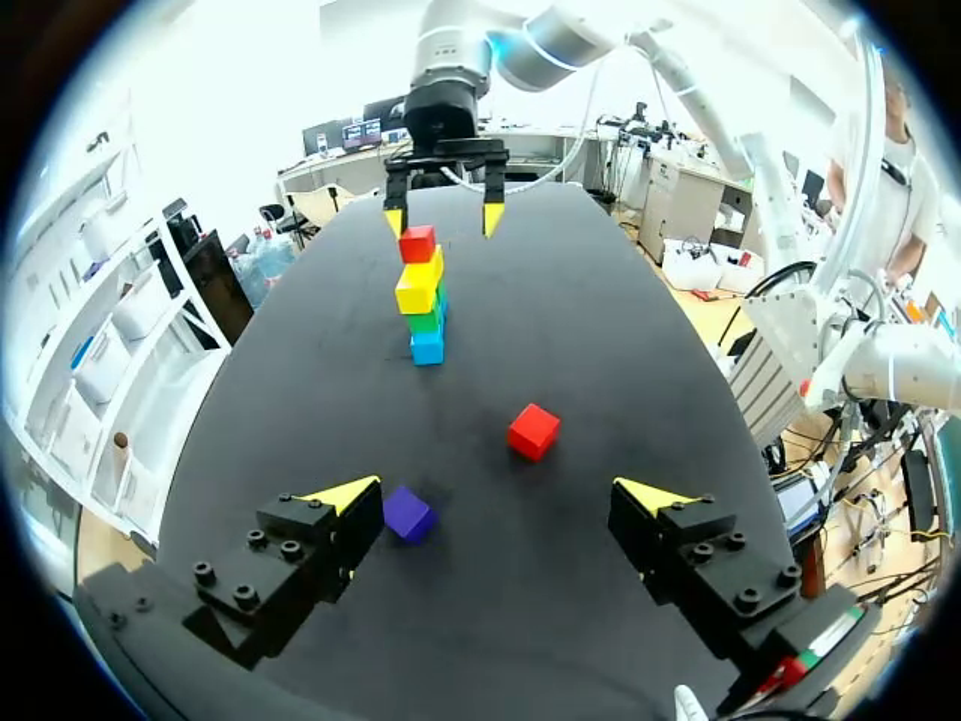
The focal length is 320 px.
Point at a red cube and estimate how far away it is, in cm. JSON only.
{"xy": [535, 428], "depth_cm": 25.0}
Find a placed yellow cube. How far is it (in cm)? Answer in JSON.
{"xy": [415, 292], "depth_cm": 28.5}
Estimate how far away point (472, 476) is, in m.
0.252
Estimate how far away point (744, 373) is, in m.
0.548
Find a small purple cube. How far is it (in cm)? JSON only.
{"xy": [409, 514], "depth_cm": 20.4}
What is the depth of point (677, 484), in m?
0.233
